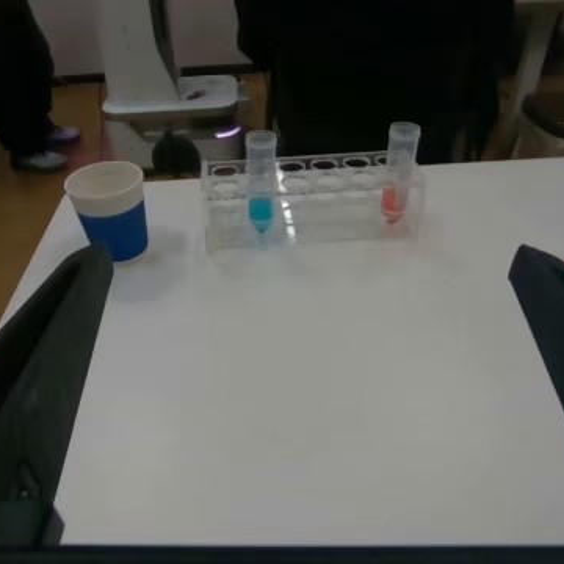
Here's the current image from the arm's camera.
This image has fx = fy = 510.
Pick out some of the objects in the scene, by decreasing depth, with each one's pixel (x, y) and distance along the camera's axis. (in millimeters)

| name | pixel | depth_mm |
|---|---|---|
| clear plastic tube rack | [320, 198] | 582 |
| test tube with blue liquid | [403, 137] | 498 |
| test tube with blue liquid | [260, 146] | 488 |
| blue and white paper cup | [107, 198] | 477 |

